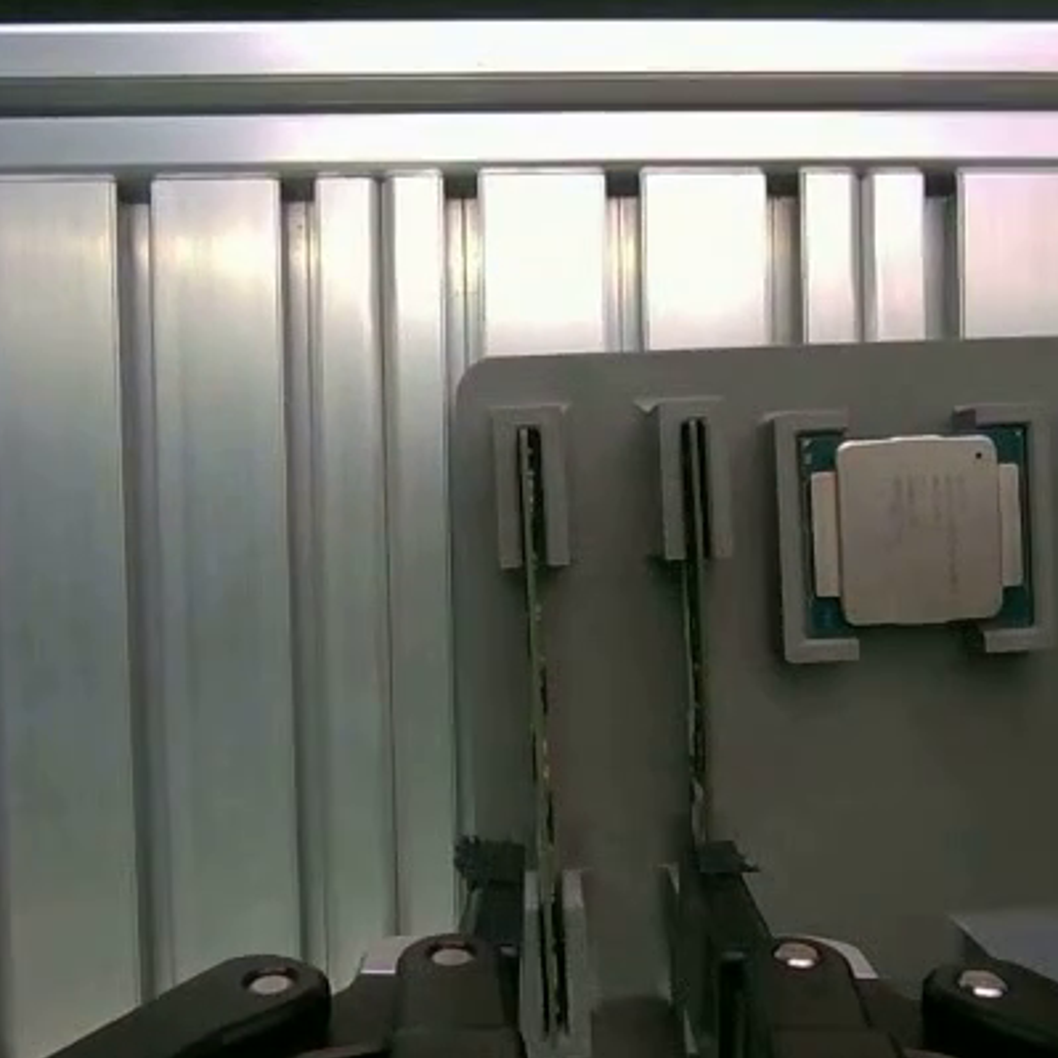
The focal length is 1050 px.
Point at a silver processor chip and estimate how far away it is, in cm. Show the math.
Position in the image: (918, 494)
Edge pixels: (917, 437), (924, 623)
Apparent size = sqrt((924 - 917)^2 + (623 - 437)^2) = 186 px
Real size ≈ 4.3 cm
Distance = focal length * real size / apparent size = 1050 * 4.3 / 186 = 24.3 cm
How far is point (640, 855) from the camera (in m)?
0.25
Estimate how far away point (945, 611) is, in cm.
24.0
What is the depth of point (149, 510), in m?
0.26
